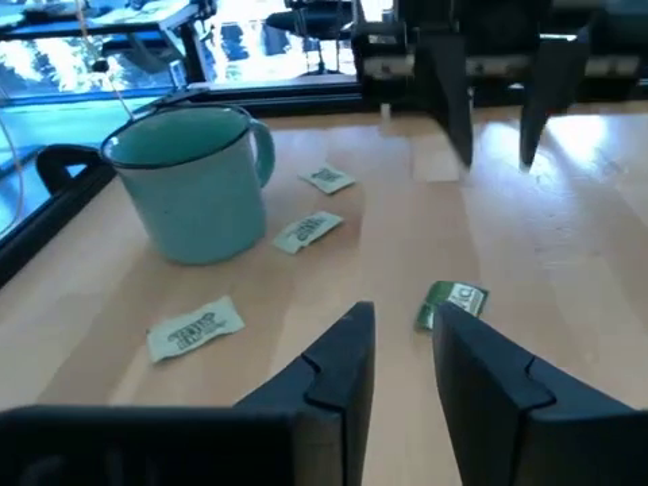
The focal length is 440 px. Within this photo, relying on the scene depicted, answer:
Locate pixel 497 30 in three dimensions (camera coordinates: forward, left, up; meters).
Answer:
(0.261, -0.107, 0.131)

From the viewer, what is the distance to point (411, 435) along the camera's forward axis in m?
0.22

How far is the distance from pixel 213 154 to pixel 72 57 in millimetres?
3139

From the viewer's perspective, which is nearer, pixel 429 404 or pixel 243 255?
pixel 429 404

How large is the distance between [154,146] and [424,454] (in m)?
0.30

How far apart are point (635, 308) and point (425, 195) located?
19.8 centimetres

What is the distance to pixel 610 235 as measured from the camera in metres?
0.33

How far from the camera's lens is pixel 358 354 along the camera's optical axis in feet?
0.25

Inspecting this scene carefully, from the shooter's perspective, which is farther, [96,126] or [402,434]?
[96,126]

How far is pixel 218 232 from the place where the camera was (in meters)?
0.35

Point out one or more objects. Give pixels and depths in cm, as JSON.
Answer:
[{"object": "teal mug", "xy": [192, 182], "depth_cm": 31.7}]

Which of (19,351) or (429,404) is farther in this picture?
(19,351)

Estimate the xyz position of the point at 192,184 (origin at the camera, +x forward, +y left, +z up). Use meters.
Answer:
(0.317, 0.092, 0.041)

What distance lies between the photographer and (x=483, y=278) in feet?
1.01

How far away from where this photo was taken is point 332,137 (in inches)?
21.22

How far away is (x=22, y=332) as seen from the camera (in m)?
0.33

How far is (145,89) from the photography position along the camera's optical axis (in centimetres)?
287.8

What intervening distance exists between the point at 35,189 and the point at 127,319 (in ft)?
7.21
